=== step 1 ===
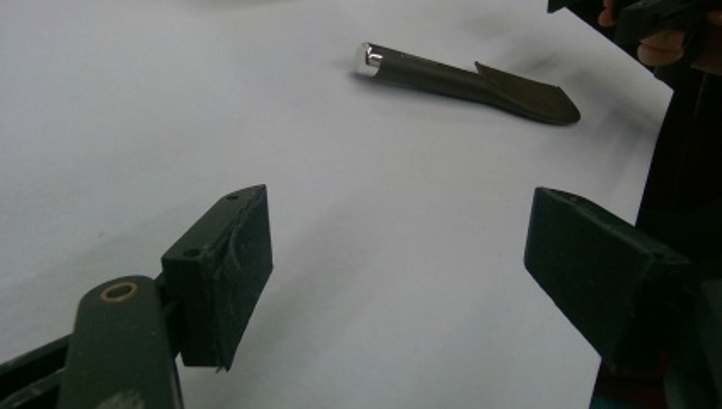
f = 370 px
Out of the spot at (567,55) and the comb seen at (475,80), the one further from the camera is the spot at (567,55).
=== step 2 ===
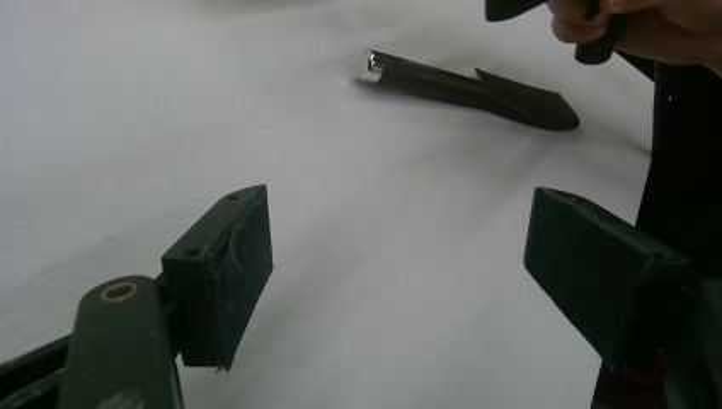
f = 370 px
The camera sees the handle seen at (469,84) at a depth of 0.260 m.
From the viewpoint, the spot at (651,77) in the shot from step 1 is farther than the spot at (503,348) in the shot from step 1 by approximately 0.288 m.
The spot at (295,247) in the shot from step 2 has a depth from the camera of 0.156 m.
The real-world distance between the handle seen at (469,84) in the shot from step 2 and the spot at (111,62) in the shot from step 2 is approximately 0.214 m.
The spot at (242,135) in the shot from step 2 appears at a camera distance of 0.179 m.
